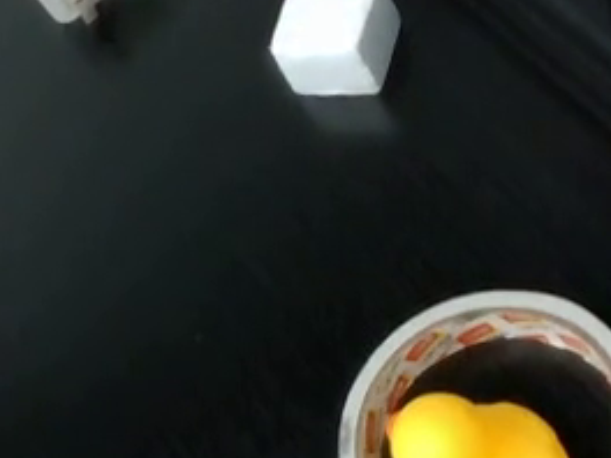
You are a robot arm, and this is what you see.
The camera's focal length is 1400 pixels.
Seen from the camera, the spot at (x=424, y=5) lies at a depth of 21.5 in.
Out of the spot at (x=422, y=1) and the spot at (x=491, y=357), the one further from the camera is the spot at (x=422, y=1).
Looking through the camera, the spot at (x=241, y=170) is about 21.2 in away.
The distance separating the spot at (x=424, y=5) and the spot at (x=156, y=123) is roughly 4.5 in.
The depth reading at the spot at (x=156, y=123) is 22.3 in.
